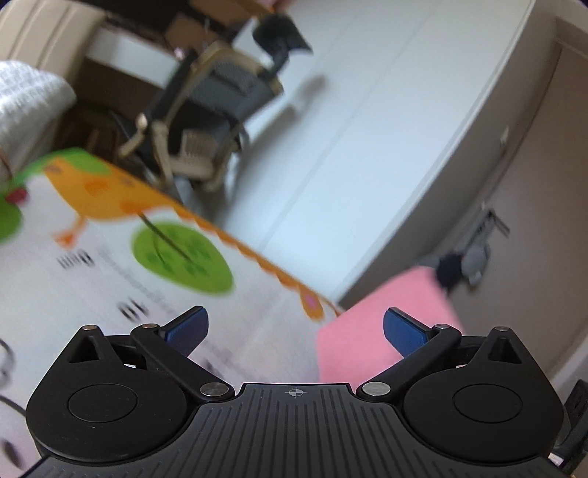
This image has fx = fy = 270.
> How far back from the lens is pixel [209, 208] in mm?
1416
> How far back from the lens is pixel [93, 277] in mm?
237
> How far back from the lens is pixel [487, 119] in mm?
686
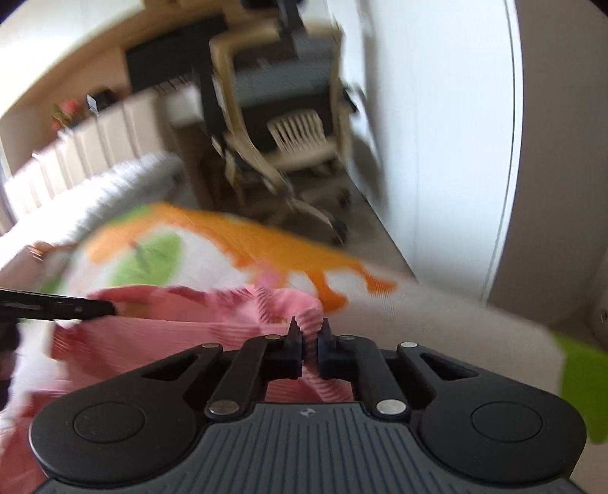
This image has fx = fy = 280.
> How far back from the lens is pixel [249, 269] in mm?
281
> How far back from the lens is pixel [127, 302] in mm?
217
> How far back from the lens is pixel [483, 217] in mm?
481
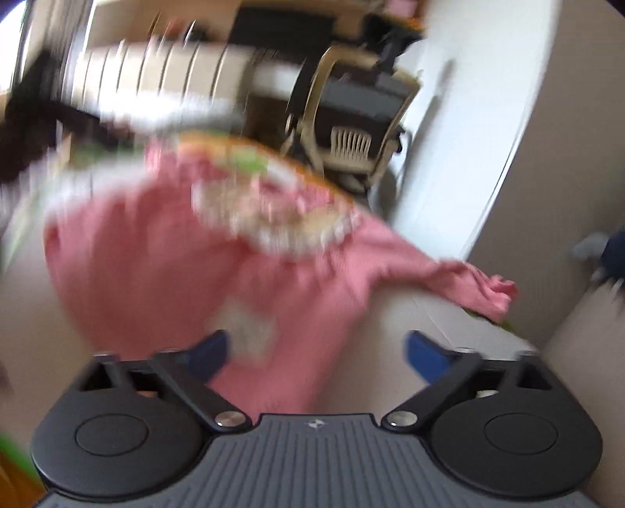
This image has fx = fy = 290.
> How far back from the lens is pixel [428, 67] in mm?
1185
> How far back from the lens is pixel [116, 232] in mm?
251
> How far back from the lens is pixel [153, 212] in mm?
290
